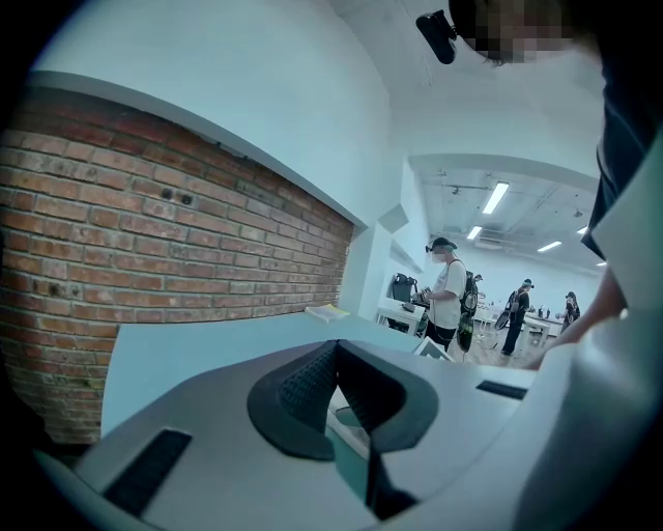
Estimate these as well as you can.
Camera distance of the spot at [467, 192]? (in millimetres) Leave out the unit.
2486

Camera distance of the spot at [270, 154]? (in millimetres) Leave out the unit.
480

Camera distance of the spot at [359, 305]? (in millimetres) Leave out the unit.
1155

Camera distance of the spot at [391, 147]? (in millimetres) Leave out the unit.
1221

